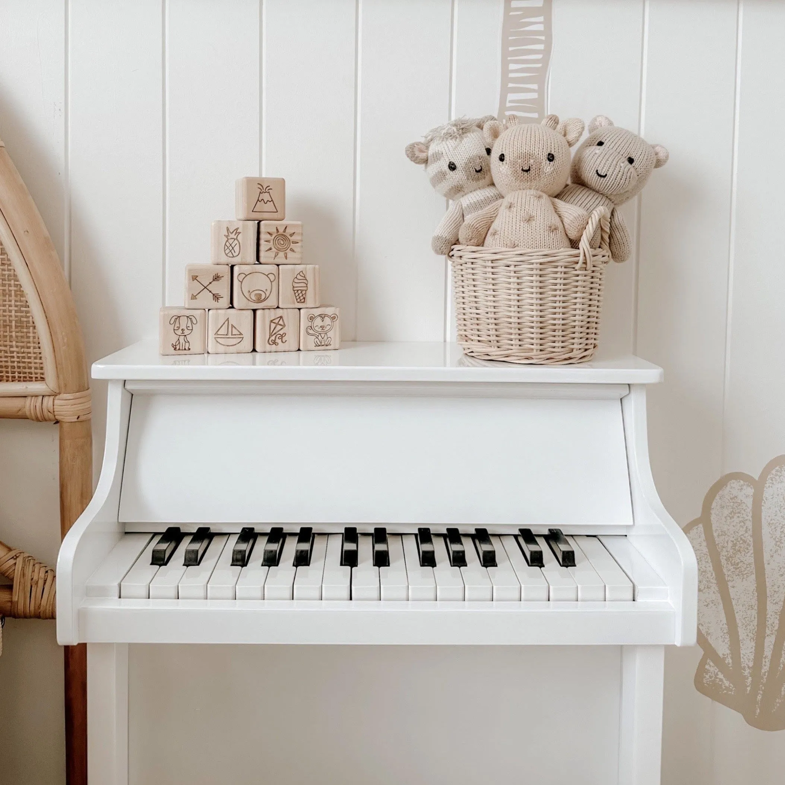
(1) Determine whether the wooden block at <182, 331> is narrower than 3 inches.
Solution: Yep.
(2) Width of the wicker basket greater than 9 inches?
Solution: Nope.
